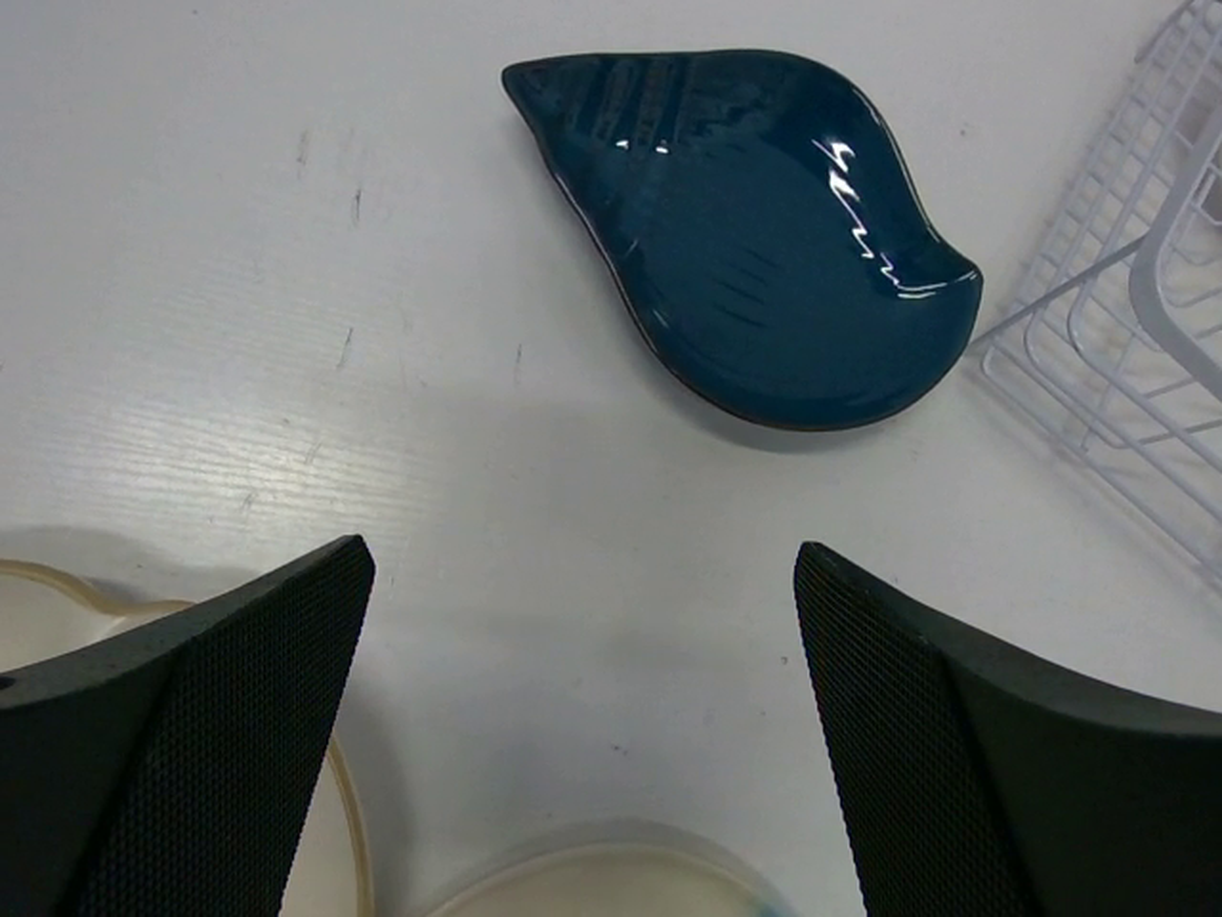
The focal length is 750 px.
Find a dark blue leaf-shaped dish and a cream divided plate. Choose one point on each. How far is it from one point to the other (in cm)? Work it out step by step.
Dark blue leaf-shaped dish: pixel (739, 190), depth ≈ 31.5 cm
Cream divided plate: pixel (52, 612), depth ≈ 23.5 cm
Gap across the image ≈ 28.4 cm
Depth gap = 31.5 − 23.5 = 8.0 cm
Straight-line distance = √(gap across the image² + depth gap²) = √(28.4² + 8.0²) = 29.5 cm
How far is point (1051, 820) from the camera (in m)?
0.06
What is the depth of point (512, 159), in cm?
30.4
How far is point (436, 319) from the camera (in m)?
0.29
